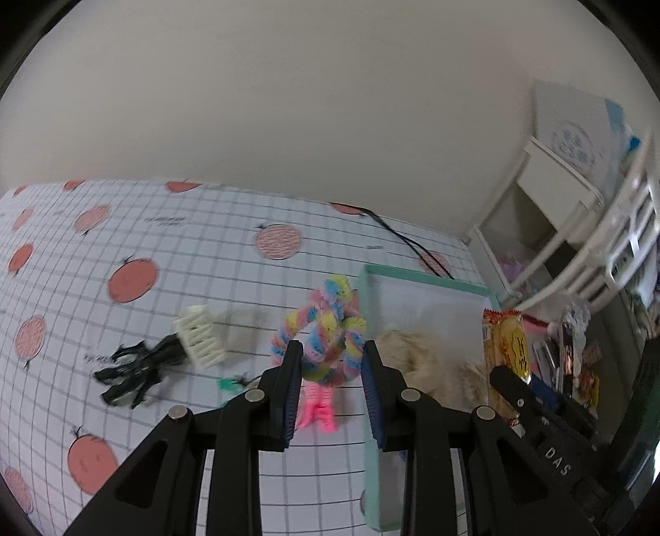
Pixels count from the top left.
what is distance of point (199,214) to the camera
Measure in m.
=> ~0.320 m
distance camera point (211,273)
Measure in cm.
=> ~27.2 cm
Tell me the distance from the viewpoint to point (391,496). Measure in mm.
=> ~170 mm
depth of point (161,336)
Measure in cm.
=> ~21.0 cm
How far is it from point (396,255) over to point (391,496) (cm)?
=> ~32.5 cm
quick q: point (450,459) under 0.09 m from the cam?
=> yes
